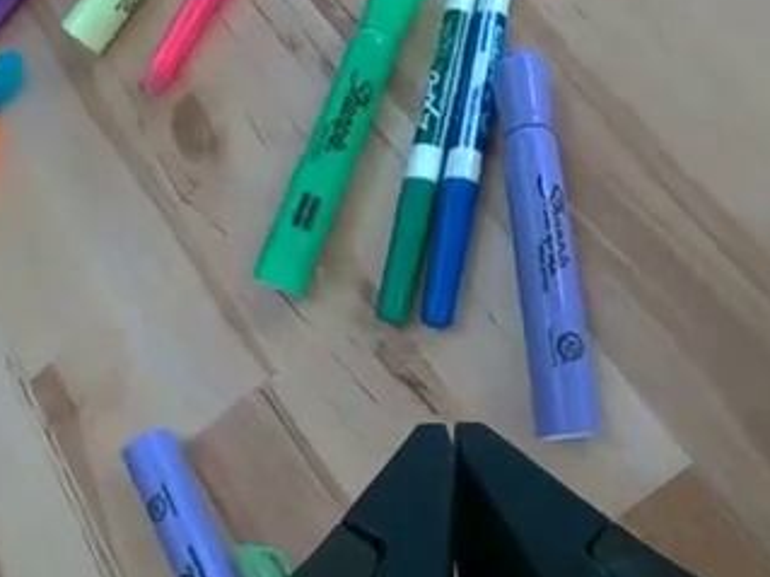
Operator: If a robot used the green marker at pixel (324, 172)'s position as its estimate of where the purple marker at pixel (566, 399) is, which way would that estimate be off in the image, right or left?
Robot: left
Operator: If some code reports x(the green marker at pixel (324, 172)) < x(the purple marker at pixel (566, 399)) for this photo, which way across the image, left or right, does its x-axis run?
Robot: right
